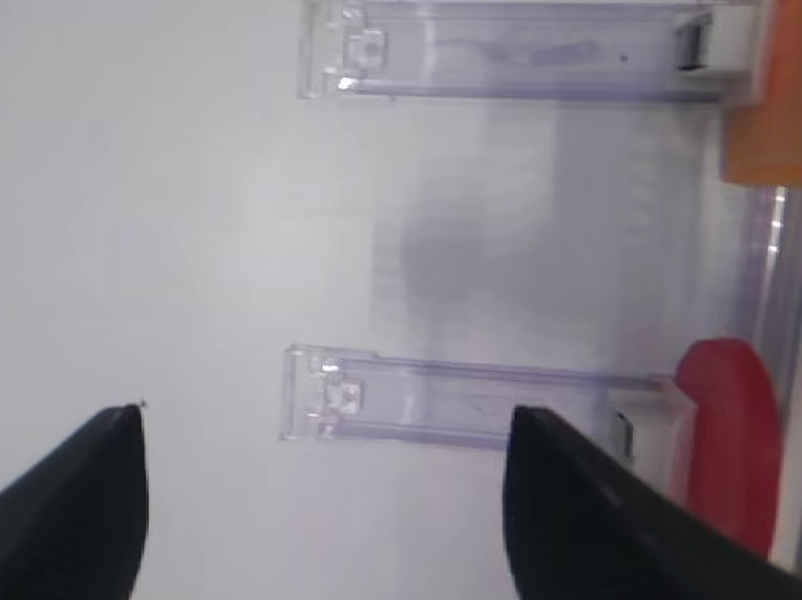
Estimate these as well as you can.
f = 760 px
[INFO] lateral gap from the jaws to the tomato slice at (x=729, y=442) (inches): right by 5
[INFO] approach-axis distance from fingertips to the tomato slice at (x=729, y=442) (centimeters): 9
